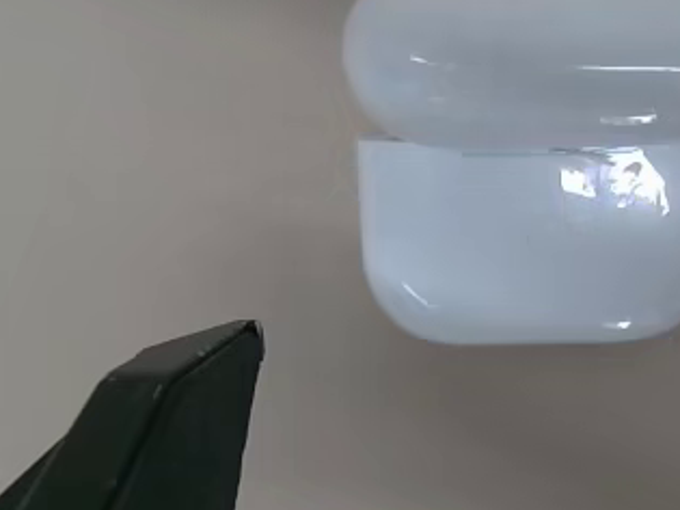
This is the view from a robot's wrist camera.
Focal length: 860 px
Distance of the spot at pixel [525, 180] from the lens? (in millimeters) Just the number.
114

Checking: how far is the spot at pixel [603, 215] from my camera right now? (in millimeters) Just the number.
113

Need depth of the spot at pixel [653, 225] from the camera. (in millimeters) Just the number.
113

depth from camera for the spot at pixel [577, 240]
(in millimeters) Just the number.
116

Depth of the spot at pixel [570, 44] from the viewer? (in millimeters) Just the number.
106

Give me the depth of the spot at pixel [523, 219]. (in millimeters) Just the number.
115

